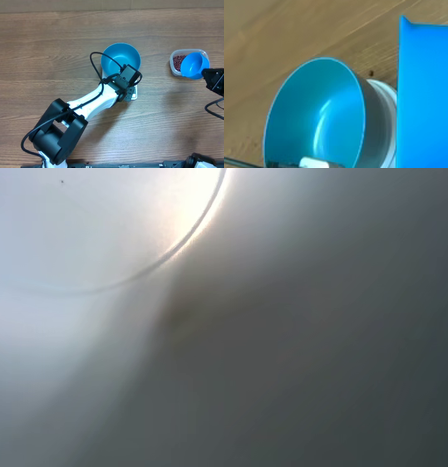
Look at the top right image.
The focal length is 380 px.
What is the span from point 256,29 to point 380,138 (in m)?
0.47

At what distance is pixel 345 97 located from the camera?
48.0cm

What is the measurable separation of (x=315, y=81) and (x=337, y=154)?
0.310 feet

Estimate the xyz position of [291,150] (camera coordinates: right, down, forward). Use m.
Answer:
(-0.054, 0.084, 0.489)

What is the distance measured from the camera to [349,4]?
599 millimetres

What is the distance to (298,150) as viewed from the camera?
0.49 metres

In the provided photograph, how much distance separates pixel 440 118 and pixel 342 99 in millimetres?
397

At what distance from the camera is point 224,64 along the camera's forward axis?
2.758 feet

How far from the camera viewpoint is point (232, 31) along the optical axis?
33.08 inches

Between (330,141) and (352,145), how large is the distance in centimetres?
4.0

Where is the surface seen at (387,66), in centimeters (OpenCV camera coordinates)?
(7.0, -2.3, 50.5)

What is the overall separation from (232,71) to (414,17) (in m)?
0.44

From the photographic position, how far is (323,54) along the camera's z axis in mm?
612

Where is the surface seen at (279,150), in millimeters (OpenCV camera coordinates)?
(-67, 83, 482)

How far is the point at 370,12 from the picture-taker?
56.0cm

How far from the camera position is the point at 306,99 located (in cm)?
49.4

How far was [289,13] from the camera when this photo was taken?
713 mm
